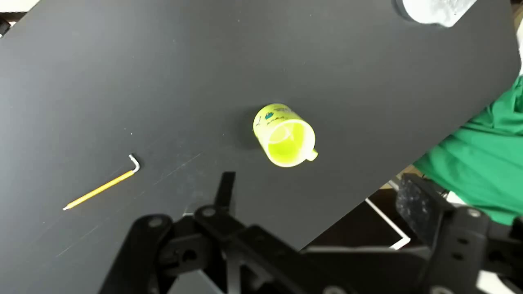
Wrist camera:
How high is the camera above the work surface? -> 52.1 centimeters.
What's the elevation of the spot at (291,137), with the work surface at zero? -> 4.8 centimeters.
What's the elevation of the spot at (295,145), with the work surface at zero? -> 6.7 centimeters.
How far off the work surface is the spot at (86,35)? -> 0.0 centimeters.
